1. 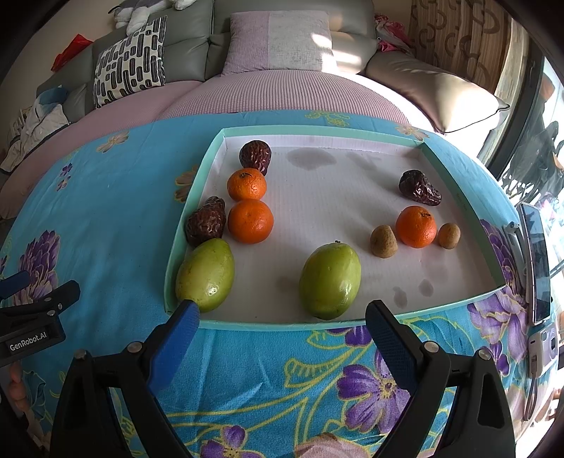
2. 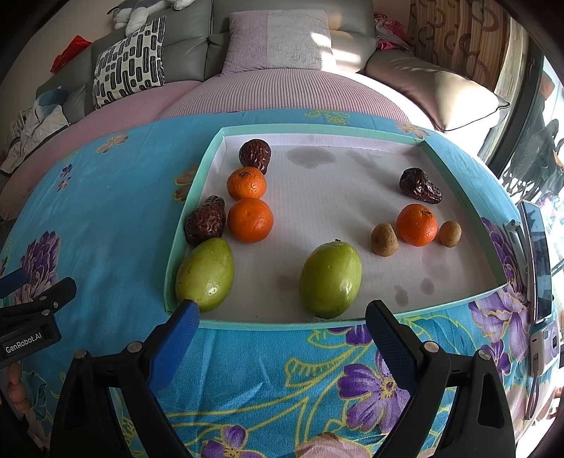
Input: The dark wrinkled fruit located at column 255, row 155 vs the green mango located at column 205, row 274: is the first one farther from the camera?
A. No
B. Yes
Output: B. Yes
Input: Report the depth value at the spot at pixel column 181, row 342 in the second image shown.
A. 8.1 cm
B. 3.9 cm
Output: A. 8.1 cm
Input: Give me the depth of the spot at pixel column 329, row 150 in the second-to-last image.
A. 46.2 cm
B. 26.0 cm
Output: B. 26.0 cm
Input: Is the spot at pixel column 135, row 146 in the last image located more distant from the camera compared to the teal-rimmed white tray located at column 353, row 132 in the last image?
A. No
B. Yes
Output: B. Yes
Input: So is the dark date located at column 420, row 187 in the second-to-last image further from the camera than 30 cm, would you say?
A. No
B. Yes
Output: A. No
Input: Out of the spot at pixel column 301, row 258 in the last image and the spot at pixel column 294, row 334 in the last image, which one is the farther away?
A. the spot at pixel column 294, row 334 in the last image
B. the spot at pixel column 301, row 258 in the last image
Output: B. the spot at pixel column 301, row 258 in the last image
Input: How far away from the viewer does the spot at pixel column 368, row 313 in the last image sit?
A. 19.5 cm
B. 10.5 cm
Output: B. 10.5 cm
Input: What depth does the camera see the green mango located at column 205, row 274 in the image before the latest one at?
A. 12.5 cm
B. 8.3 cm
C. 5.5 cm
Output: A. 12.5 cm
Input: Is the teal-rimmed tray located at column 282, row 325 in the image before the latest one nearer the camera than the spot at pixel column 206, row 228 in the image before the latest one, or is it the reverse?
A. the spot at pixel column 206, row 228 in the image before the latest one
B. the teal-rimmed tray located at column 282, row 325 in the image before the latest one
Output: B. the teal-rimmed tray located at column 282, row 325 in the image before the latest one
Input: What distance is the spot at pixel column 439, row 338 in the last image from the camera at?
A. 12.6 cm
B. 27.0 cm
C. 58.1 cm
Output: A. 12.6 cm
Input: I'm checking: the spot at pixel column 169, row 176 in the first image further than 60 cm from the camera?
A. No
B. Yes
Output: A. No
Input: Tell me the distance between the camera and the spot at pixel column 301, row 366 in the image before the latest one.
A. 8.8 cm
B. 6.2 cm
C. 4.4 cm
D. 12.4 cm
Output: D. 12.4 cm
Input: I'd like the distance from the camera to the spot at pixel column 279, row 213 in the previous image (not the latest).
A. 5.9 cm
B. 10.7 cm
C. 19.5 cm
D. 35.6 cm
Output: C. 19.5 cm
